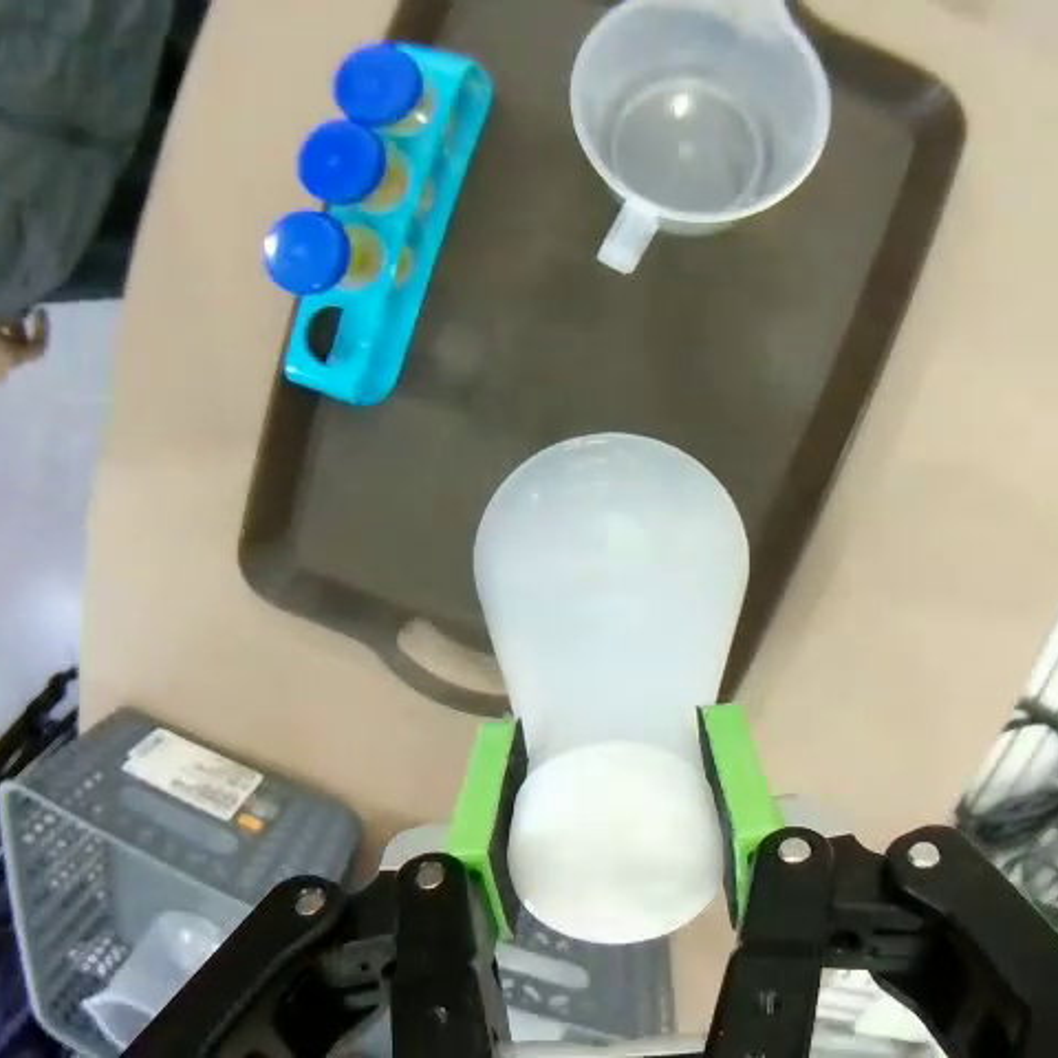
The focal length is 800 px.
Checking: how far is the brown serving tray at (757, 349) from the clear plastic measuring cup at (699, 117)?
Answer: 12.2 cm
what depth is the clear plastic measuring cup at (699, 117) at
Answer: 35.6 cm
